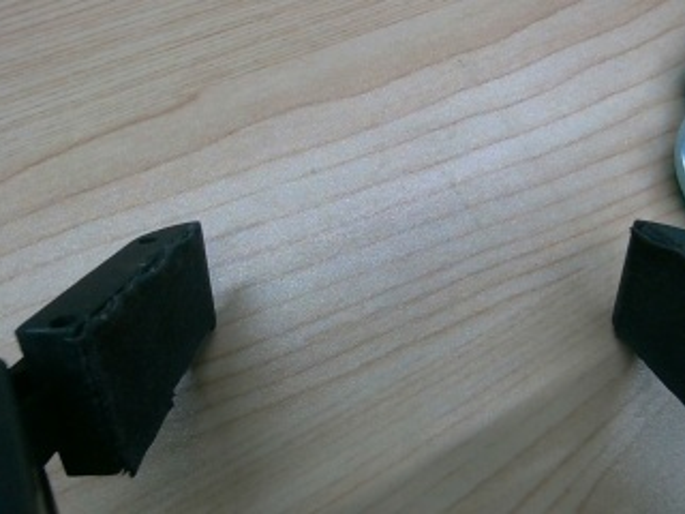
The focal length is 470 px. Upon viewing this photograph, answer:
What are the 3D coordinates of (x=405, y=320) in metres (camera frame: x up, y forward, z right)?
(-0.014, 0.099, 0.014)

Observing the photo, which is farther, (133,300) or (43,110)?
(43,110)

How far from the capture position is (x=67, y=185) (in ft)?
0.388

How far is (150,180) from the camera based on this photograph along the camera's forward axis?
11.7cm

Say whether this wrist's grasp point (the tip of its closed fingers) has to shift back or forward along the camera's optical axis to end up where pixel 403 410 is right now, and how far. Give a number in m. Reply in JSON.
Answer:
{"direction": "back", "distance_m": 0.018}

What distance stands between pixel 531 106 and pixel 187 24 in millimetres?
100

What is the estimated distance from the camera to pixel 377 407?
0.303 ft

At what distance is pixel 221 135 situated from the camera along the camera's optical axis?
12.1cm

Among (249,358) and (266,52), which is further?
(266,52)

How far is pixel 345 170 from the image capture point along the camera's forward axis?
0.377ft

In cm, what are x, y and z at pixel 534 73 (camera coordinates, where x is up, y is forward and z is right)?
(5.0, 12.3, 5.3)

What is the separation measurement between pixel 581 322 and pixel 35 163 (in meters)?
0.135

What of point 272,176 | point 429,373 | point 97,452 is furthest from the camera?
point 272,176

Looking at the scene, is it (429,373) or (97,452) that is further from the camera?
(429,373)

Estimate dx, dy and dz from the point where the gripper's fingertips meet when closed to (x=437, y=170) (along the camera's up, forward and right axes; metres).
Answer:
(0.023, 0.003, 0.004)

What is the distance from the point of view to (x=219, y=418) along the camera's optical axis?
94 millimetres

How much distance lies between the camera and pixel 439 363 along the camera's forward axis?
0.095 metres

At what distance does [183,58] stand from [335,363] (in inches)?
3.73

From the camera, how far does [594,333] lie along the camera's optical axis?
0.095 meters

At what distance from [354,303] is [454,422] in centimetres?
3.2

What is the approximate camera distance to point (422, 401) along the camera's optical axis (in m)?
0.092

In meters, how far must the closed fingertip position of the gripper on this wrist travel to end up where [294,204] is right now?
0.034

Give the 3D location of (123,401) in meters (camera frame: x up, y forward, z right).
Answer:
(-0.020, 0.066, -0.030)

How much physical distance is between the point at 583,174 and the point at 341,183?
6.0 centimetres

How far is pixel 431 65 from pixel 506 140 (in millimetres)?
31

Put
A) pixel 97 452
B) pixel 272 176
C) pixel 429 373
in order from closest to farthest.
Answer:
pixel 97 452, pixel 429 373, pixel 272 176

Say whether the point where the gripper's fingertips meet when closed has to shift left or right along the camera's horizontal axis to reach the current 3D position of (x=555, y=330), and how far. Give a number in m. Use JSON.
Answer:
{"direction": "right", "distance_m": 0.026}
